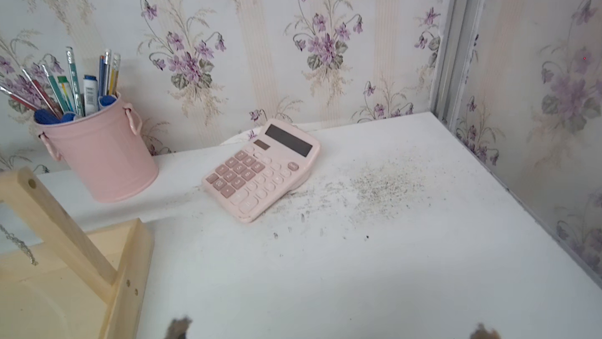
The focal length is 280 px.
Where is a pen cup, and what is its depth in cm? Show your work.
Location: (99, 143)
Opposite edges: (86, 117), (116, 201)
Span in the image = √((116 − 86)² + (201 − 117)²) = 89 px
Physical span ≈ 11.2 cm
Distance = focal length × physical span / span in the image = 280 × 11.2 / 89 = 35.2 cm
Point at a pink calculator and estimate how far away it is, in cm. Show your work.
Location: (269, 168)
Opposite edges: (224, 206), (305, 133)
Span in the image = √((305 − 224)² + (206 − 133)²) = 109 px
Physical span ≈ 14.6 cm
Distance = focal length × physical span / span in the image = 280 × 14.6 / 109 = 37.5 cm
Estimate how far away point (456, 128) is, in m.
0.532
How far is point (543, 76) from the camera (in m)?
0.351
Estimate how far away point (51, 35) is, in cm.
38.6
